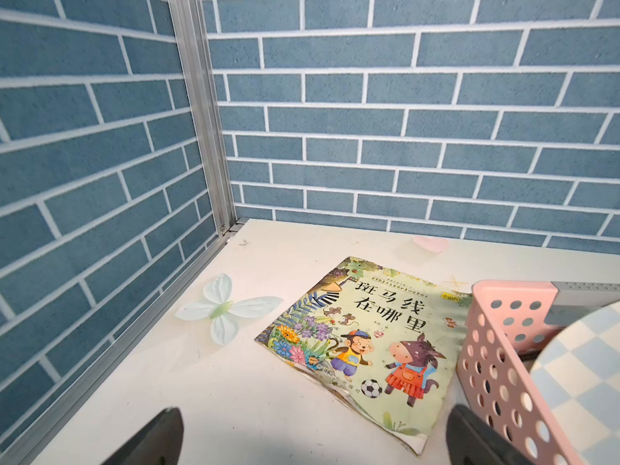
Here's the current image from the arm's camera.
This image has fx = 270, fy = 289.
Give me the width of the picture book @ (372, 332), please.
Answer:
The picture book @ (372, 332): about 16.7cm.
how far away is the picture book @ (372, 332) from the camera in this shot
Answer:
I'd estimate 28.0cm.
